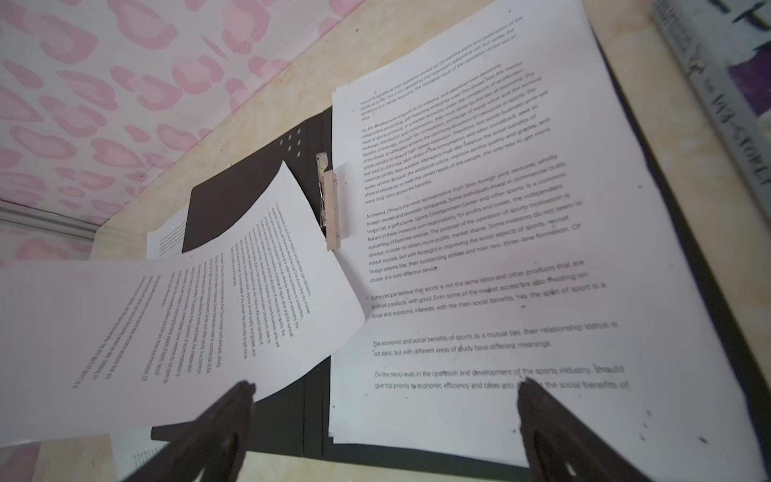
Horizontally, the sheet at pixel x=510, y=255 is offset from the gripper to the right.
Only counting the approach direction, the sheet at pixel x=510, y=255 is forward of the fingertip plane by 8 cm.
